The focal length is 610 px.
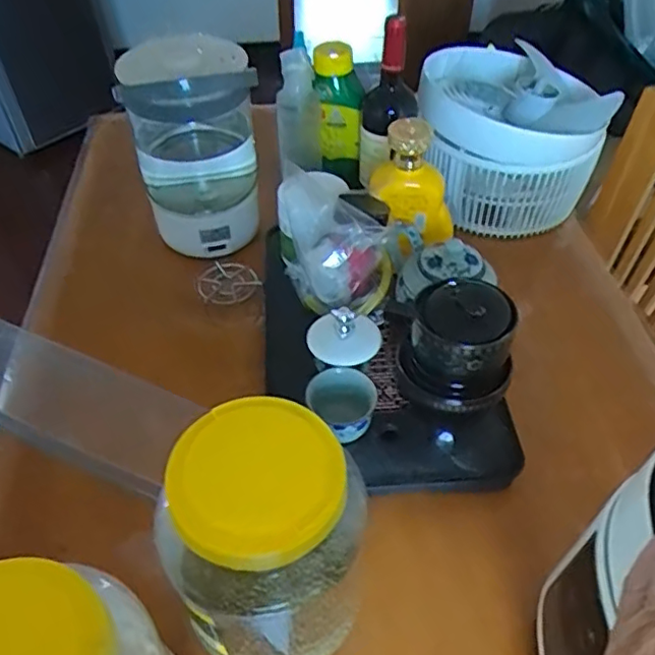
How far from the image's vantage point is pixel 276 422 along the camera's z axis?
427 millimetres

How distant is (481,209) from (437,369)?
0.404 meters

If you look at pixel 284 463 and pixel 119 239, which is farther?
pixel 119 239

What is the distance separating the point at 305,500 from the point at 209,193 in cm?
60.9

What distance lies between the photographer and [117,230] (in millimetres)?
907

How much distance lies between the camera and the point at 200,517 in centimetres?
38.8

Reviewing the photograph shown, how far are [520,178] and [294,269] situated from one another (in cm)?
33.3

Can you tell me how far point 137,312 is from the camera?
100.6 cm

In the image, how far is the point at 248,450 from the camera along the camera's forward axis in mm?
411

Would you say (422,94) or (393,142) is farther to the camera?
(422,94)

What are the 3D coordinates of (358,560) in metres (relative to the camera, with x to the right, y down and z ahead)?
(0.027, 0.205, 0.536)

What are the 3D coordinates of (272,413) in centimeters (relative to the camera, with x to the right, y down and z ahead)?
(-3.9, 6.1, 43.3)

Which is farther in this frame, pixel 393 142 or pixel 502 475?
pixel 393 142

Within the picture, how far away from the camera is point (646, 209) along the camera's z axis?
3.505 ft

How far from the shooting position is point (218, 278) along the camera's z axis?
0.823 meters

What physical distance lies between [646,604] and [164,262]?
819mm

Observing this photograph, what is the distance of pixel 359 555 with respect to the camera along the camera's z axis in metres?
0.537

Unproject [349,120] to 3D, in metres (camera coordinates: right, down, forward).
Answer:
(0.031, -0.290, 0.858)

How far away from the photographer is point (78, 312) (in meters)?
0.986

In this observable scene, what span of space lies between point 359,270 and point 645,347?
387 millimetres

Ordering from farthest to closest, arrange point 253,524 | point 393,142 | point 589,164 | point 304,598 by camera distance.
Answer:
point 589,164 > point 393,142 > point 304,598 > point 253,524

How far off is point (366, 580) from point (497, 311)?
260mm

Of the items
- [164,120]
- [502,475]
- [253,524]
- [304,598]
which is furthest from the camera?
[164,120]
